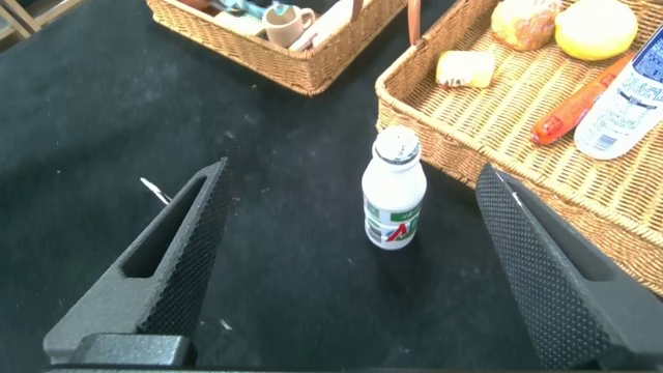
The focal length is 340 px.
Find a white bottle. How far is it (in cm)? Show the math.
Position in the image: (395, 179)
Edge pixels: (363, 188), (425, 188)
Size in the image = 425 - 363 = 62 px
Actual size ≈ 4.8 cm
Depth = focal length · actual size / size in the image = 340 · 4.8 / 62 = 26.3 cm
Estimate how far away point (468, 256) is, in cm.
32.7
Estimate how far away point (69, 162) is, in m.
0.46
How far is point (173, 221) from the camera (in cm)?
9.6
